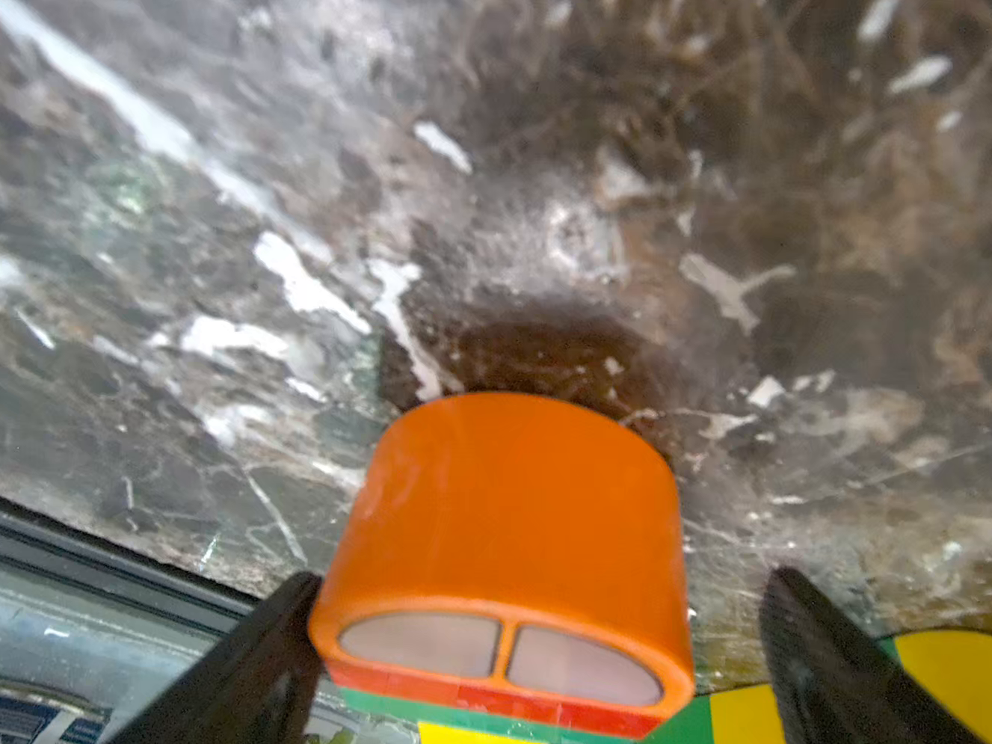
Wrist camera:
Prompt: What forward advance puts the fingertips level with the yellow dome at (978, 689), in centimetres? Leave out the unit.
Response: 0.8

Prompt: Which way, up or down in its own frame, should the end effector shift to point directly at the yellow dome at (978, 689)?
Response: down

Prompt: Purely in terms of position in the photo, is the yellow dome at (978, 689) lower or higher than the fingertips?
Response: lower

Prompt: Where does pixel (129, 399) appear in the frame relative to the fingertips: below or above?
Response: above

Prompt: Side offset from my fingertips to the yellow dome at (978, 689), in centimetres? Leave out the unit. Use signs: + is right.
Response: 10.2

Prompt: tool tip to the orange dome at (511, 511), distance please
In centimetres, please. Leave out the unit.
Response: 3.3

